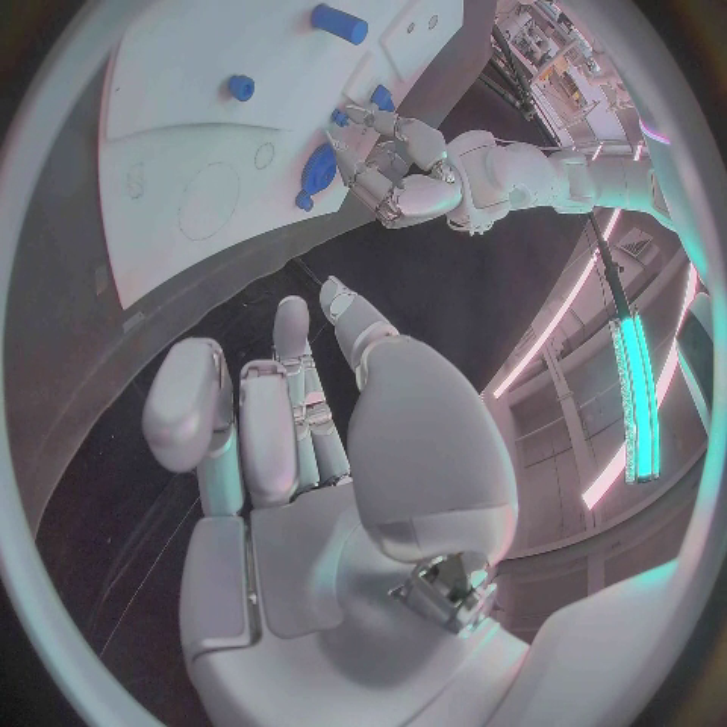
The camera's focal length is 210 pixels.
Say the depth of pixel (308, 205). About 23.0 centimeters
